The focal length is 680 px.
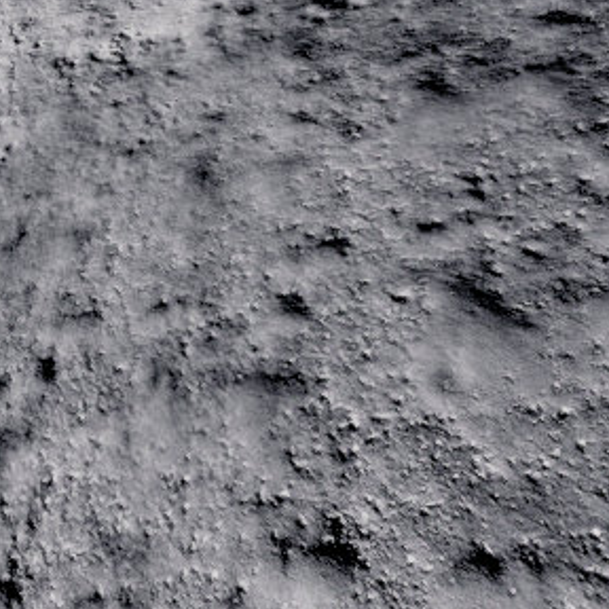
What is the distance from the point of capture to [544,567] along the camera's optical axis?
5.69 metres

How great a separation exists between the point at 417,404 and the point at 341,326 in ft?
5.00

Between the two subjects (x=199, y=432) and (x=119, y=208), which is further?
(x=119, y=208)

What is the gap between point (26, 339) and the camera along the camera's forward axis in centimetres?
1078

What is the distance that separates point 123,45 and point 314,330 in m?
11.8

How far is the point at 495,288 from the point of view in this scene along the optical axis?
24.9 feet

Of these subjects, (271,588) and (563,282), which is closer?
(271,588)

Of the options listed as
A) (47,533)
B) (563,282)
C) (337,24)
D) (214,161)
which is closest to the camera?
(563,282)

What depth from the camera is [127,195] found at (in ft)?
40.2

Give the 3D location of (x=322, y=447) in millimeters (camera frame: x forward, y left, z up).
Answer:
(7293, -169, -1500)

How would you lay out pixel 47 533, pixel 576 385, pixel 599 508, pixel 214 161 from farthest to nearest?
pixel 214 161, pixel 47 533, pixel 576 385, pixel 599 508

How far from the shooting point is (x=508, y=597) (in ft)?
18.6

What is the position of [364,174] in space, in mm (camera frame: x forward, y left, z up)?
(9800, -847, 1904)

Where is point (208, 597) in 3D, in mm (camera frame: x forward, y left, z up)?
(6772, 971, -2880)

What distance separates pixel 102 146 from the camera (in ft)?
45.4

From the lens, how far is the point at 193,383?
8686 millimetres

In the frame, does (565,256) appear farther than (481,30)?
No

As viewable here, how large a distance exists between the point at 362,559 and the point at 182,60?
39.4 ft

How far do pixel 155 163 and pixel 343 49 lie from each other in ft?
13.4

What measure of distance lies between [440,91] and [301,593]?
23.9 feet

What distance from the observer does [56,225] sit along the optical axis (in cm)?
1261

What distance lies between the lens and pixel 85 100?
15517 mm

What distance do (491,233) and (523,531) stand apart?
353 cm
